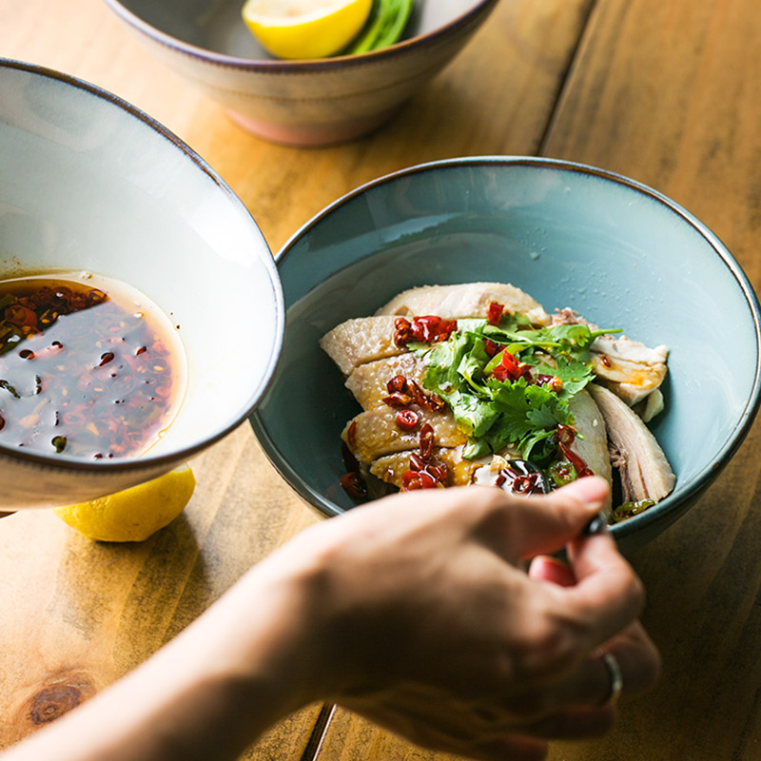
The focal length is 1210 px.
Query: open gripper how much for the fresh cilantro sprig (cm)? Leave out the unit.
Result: 6.5
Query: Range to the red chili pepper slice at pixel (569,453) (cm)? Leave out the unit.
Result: 45.9
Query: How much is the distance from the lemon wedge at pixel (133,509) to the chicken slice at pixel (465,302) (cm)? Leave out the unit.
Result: 16.0
